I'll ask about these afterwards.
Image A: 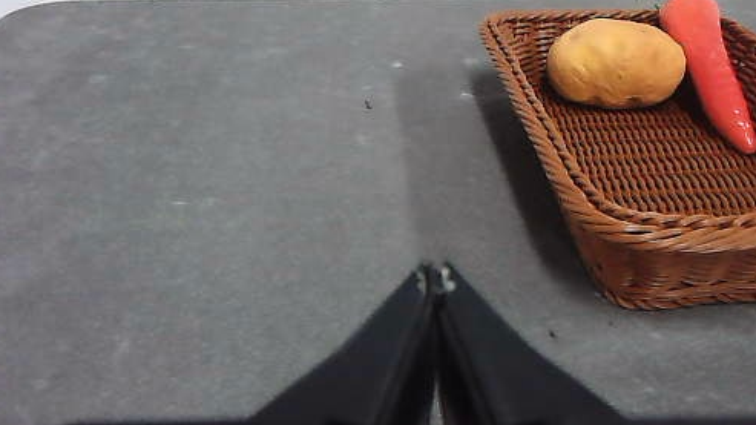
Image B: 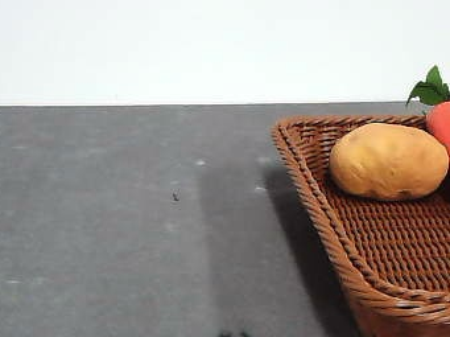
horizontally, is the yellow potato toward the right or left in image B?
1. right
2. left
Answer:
1
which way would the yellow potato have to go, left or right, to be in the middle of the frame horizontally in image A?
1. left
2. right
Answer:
1
